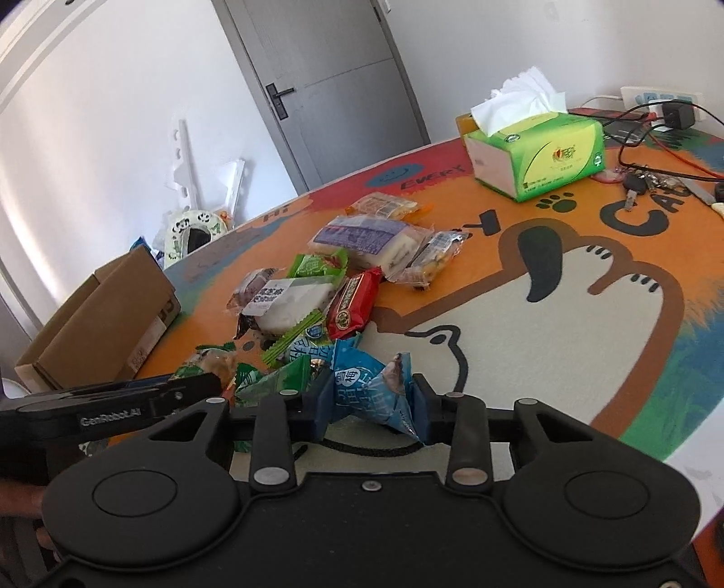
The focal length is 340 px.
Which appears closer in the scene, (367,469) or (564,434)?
(564,434)

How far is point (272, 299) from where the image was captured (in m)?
0.247

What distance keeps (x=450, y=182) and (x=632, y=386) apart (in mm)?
336

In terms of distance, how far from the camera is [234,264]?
44.4 centimetres

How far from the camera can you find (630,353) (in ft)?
0.449

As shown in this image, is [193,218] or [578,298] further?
[193,218]

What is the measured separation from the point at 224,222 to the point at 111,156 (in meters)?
0.975

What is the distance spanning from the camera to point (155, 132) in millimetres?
1516

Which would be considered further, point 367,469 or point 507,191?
point 507,191

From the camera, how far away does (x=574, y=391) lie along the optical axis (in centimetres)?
13.7

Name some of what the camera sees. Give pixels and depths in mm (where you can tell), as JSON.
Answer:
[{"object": "blue snack packet", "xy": [371, 385], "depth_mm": 129}, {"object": "green tissue box", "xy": [539, 154], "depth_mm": 268}, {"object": "red pack", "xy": [353, 303], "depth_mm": 226}, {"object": "colourful cartoon mat", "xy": [566, 308], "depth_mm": 179}, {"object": "charger", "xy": [674, 116]}]

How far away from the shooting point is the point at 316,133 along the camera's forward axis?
1.769m

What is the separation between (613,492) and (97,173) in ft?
8.056

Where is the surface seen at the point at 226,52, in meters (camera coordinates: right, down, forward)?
(-0.813, -1.376, 1.395)

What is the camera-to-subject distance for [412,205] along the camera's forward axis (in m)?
0.321

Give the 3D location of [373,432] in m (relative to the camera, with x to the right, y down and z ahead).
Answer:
(0.001, 0.068, 0.163)

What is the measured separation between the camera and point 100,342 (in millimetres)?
254

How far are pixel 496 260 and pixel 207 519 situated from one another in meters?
0.241
